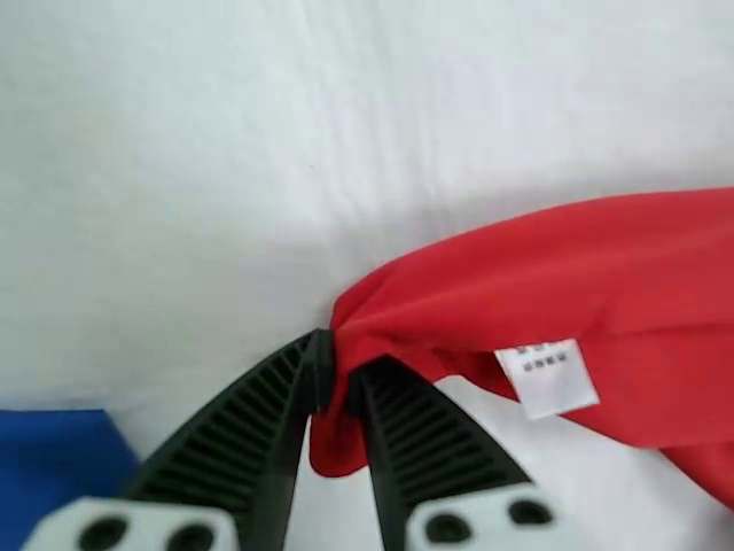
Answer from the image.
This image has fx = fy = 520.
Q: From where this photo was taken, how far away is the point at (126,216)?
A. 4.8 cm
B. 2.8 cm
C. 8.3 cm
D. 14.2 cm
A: D.
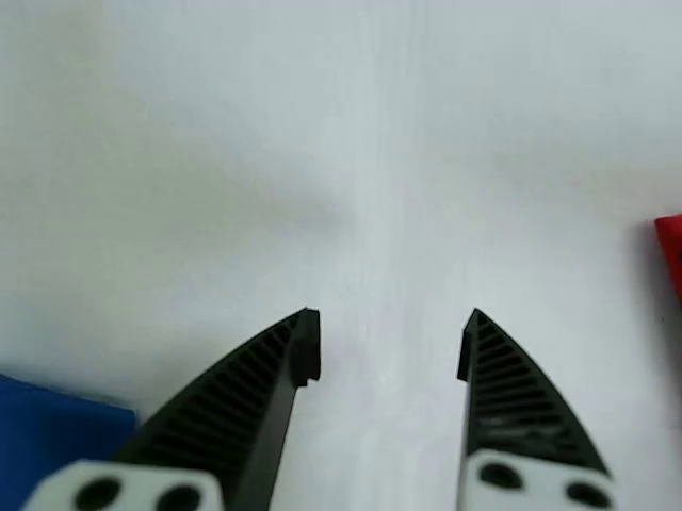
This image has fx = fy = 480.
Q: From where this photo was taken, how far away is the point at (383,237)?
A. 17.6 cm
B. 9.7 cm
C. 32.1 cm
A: A.
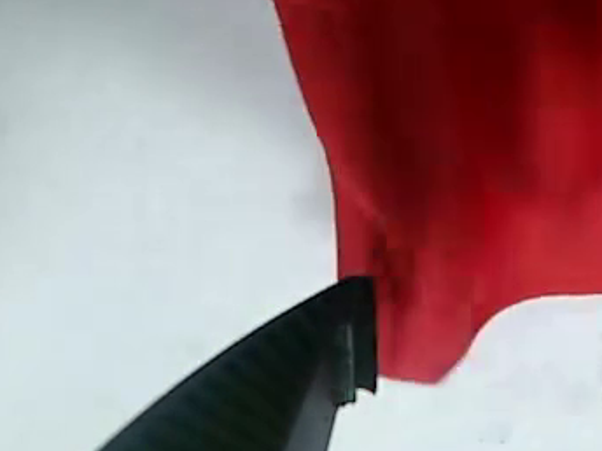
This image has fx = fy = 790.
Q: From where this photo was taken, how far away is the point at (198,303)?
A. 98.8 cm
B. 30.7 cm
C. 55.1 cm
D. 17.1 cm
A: D.
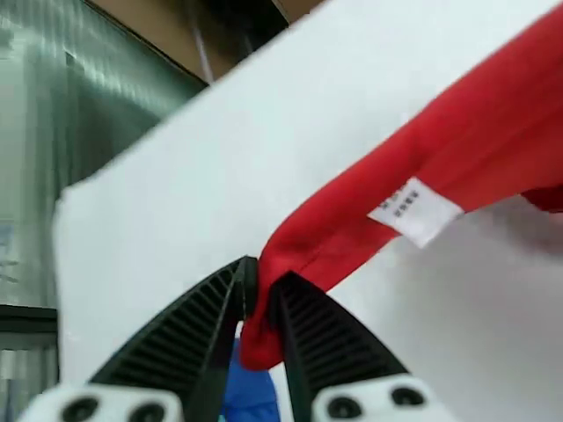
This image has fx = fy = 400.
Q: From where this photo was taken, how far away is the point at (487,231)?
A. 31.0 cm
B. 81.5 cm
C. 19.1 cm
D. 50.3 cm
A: A.
